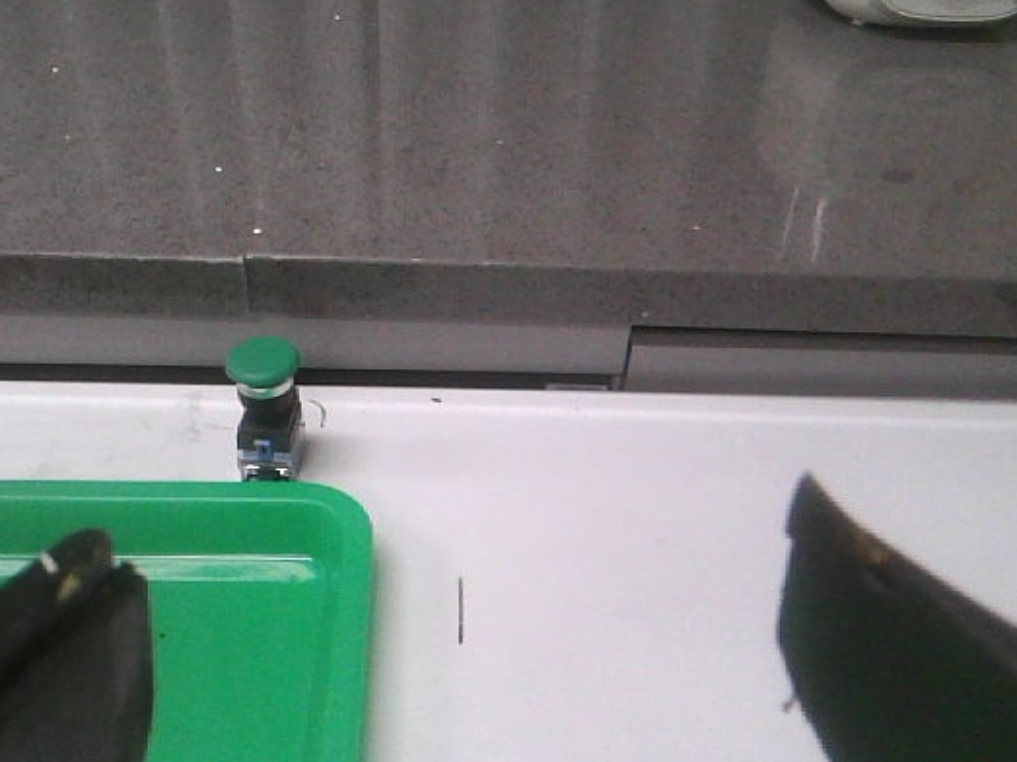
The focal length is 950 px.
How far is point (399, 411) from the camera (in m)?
0.573
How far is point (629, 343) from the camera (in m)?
0.580
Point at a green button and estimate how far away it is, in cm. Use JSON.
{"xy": [263, 360], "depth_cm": 48.8}
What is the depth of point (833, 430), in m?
0.567
